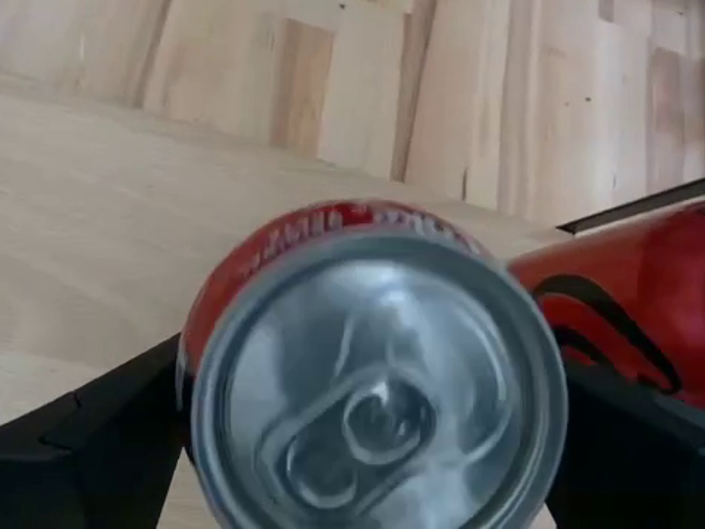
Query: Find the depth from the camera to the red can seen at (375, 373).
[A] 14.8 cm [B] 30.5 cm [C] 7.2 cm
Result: C
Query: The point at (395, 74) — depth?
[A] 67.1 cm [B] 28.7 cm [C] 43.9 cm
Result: B
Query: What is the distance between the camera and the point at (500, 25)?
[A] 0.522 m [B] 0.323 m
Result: B
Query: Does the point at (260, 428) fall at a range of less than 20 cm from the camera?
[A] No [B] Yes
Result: B
